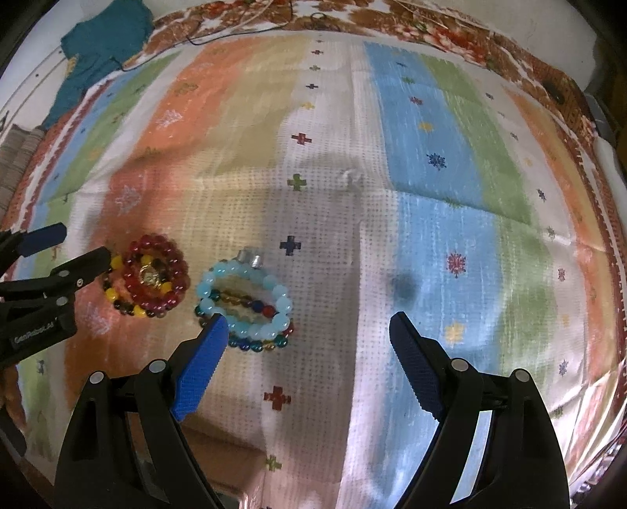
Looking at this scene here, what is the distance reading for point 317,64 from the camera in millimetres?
274

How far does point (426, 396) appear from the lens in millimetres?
72

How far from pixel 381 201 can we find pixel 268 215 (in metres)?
0.09

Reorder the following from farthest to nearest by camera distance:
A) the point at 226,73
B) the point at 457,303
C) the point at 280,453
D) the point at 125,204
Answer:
the point at 226,73 > the point at 125,204 > the point at 457,303 > the point at 280,453

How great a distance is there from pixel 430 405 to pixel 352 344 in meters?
0.09

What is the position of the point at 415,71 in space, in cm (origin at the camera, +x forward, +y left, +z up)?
(28.4, -17.1, 30.7)

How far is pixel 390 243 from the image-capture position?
0.593 ft

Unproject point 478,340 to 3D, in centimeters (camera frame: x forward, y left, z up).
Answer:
(15.9, -14.0, -7.1)

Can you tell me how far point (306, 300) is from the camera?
0.557 feet

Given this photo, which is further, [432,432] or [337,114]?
[337,114]

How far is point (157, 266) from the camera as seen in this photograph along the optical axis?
17.9 centimetres

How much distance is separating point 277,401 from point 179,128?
30.6 cm

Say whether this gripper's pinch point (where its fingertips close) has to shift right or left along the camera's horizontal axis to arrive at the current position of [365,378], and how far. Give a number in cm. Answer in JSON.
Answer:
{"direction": "right", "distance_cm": 3.5}

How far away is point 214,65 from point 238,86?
0.10m

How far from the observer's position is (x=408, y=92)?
0.26 meters

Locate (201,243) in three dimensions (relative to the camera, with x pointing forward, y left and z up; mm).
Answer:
(186, 92, 10)

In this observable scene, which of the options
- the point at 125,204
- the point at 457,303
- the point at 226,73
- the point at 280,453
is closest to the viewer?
the point at 280,453

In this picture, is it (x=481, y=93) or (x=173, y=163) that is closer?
(x=173, y=163)

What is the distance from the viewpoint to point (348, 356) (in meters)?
0.15

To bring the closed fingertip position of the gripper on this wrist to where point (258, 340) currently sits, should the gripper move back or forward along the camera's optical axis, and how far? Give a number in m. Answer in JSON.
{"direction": "forward", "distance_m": 0.031}

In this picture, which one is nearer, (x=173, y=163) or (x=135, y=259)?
(x=135, y=259)

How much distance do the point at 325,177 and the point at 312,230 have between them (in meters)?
0.05

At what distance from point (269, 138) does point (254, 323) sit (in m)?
0.17

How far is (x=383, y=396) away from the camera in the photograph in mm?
146

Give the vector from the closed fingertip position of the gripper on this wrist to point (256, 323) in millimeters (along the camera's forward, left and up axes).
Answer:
(36, 42, -12)

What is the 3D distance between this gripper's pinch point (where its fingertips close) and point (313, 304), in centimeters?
4.0

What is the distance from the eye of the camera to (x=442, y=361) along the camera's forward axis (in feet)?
0.25
